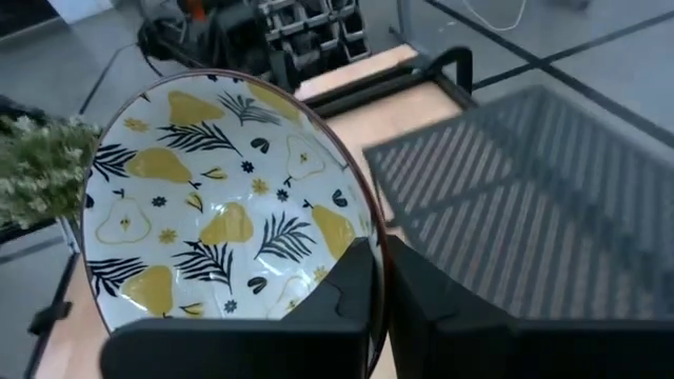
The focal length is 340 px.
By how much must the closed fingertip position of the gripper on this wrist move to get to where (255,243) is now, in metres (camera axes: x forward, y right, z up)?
(0.038, -0.046, -0.004)

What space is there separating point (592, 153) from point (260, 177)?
29.7cm

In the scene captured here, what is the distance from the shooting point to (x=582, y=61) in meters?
1.871

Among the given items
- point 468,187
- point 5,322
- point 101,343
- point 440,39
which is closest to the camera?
point 468,187

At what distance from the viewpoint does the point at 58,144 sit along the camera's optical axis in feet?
1.590

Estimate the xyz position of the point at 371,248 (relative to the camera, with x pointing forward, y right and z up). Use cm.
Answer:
(9.3, 0.9, -1.6)

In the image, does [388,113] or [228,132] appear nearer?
[228,132]

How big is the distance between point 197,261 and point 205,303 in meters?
0.019

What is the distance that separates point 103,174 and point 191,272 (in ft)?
0.178

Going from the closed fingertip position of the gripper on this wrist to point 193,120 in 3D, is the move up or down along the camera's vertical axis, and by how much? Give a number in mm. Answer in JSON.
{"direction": "up", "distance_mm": 46}

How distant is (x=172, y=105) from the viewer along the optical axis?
12.6cm

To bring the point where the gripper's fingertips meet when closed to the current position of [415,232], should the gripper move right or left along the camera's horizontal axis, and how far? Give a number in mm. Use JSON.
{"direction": "right", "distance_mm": 55}

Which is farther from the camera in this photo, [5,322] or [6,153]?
[5,322]

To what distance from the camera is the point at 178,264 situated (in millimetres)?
150

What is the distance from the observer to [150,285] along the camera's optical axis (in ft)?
0.476

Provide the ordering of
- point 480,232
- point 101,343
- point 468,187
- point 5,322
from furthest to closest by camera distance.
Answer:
1. point 5,322
2. point 101,343
3. point 468,187
4. point 480,232

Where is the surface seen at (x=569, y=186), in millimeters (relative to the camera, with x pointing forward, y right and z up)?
(279, 190, 4)

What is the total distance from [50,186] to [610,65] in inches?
92.67

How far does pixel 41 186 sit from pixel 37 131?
8.5 cm

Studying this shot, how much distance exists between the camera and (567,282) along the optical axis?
23.0 cm

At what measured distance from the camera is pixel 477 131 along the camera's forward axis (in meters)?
0.353

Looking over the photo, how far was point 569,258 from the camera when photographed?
0.241m

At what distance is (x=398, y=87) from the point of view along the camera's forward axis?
68.6 centimetres

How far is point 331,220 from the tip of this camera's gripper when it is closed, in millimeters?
24

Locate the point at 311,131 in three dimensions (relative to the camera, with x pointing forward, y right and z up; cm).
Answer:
(11.3, -0.9, 2.0)

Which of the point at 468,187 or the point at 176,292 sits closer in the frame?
the point at 176,292

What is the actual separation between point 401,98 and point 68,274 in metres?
0.672
